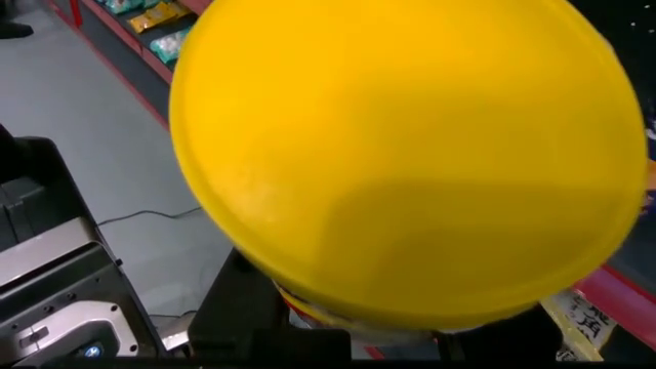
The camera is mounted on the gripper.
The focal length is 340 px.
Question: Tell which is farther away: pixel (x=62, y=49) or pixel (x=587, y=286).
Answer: Pixel (x=62, y=49)

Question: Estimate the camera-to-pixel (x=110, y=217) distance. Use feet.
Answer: 4.6 ft

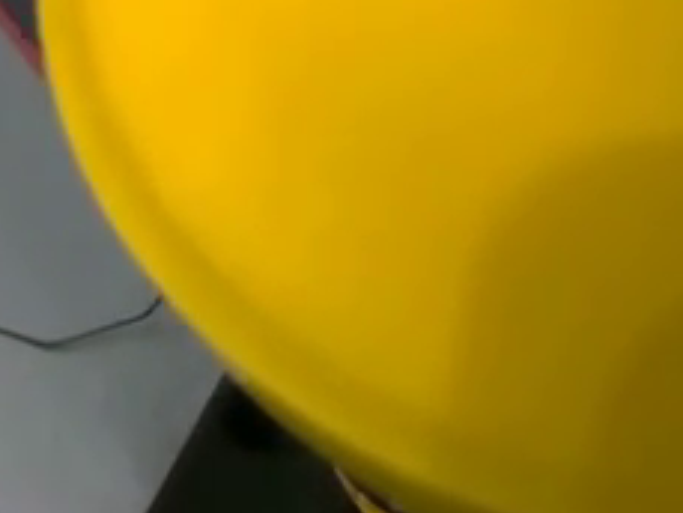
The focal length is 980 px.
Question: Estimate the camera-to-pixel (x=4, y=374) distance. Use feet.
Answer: 4.6 ft

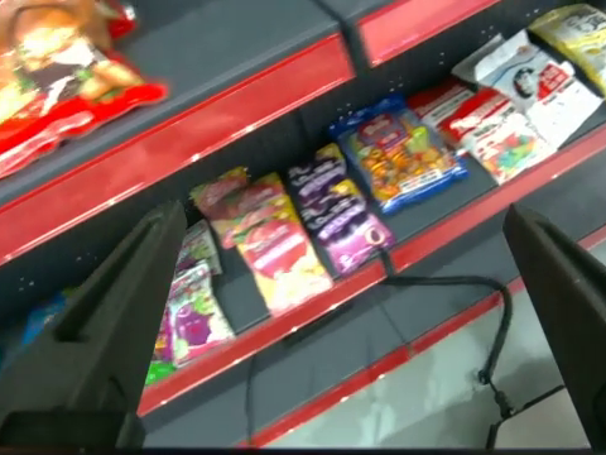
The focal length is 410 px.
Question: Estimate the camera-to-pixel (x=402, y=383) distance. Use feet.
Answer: 3.4 ft

